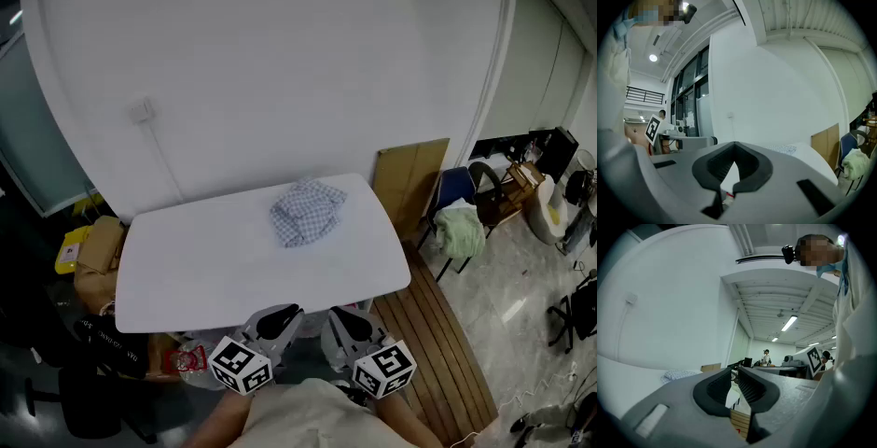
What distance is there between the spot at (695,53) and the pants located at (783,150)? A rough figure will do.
Estimated: 4.46 metres.
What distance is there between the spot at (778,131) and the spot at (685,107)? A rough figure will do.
Estimated: 2.92 metres.
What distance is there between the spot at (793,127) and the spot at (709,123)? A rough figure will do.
Estimated: 1.72 metres.
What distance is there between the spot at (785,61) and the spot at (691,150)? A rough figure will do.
Estimated: 1.37 metres.
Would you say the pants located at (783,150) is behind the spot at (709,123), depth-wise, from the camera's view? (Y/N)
N
